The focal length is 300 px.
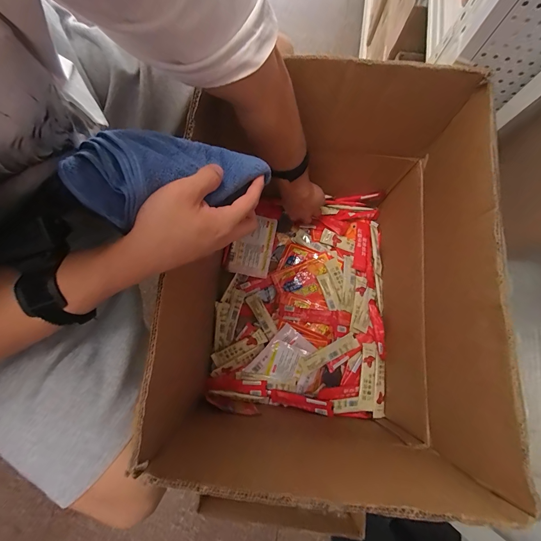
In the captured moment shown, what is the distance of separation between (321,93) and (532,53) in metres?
0.27

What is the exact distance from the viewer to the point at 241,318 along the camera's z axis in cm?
71.0

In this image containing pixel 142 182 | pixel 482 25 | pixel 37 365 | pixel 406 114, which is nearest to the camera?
pixel 142 182

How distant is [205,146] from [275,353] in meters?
0.48

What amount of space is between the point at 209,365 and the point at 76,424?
1.241 feet

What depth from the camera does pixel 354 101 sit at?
1.506 feet

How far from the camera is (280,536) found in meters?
0.82

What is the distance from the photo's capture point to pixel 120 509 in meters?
0.32

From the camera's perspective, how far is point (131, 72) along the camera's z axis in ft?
1.31

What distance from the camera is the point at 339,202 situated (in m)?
0.76

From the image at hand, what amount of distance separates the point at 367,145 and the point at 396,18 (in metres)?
0.53

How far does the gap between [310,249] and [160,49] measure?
1.784 ft

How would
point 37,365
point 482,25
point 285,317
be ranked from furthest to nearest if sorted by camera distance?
point 285,317 → point 482,25 → point 37,365

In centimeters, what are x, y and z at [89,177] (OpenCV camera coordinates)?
(-16.3, -8.4, 26.3)

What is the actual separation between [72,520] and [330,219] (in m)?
1.04

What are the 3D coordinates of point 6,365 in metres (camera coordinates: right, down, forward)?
(-0.283, 0.102, 0.313)

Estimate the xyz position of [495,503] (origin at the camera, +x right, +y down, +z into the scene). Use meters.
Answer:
(0.243, 0.253, 0.331)

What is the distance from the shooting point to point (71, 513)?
78.6 centimetres

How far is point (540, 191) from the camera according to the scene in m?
0.59

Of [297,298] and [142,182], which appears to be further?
[297,298]

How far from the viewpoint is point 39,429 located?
30.7cm

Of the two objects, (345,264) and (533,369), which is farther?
(345,264)

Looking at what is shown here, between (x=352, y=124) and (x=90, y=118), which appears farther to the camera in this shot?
(x=352, y=124)
